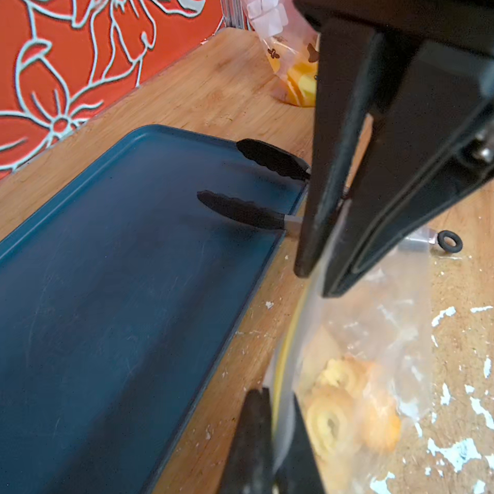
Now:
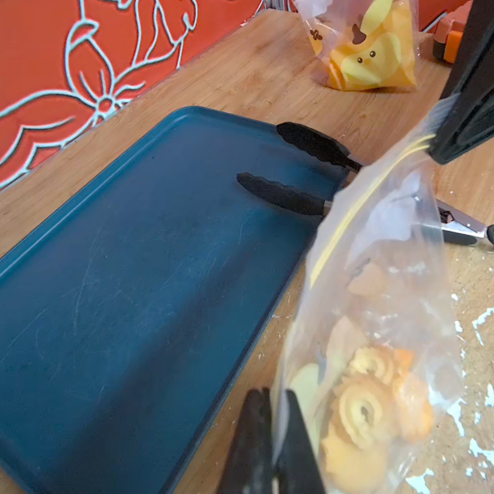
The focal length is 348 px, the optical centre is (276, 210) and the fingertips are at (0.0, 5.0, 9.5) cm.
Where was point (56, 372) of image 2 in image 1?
[6, 409]
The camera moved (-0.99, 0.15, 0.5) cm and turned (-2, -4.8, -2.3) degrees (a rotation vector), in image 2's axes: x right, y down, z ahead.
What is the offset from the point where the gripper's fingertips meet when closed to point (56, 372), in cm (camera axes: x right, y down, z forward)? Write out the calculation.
In image 1: (6, 409)
Lens distortion: small
Without the rotation = (6, 409) rotated by (2, 4.8, 2.3) degrees = (47, 373)
Parallax in x = 47 − 56 = -9 px, too small to triangulate
Estimated depth ≈ 27.2 cm
Right of the camera ≈ -17.3 cm
Down from the camera ≈ 11.9 cm
Offset = (right, down, depth) − fingertips = (-17.3, 11.9, 27.2) − (0.0, 5.0, 9.5) = (-17.3, 6.9, 17.7) cm
Would the fingertips close on that exact spot? no
